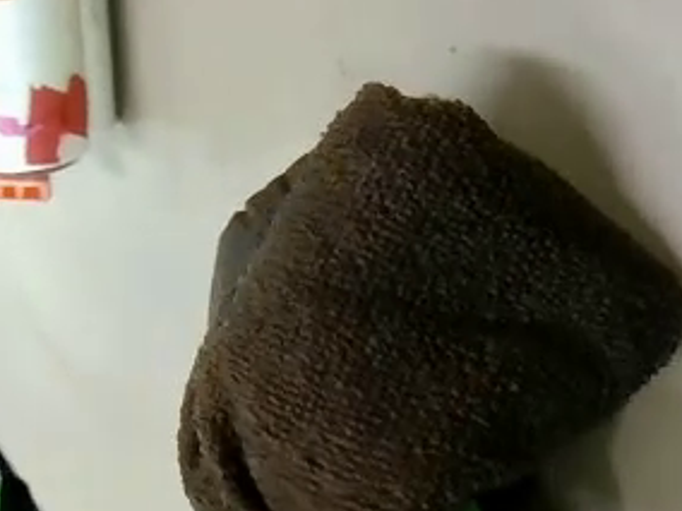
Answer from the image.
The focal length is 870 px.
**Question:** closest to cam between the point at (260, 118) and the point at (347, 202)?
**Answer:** the point at (347, 202)

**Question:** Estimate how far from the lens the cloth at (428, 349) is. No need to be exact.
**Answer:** approximately 12 centimetres

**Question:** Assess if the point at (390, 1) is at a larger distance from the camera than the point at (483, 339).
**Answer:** yes

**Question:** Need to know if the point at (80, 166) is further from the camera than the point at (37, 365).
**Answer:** no

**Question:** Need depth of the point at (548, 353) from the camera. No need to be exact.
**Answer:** approximately 13 centimetres

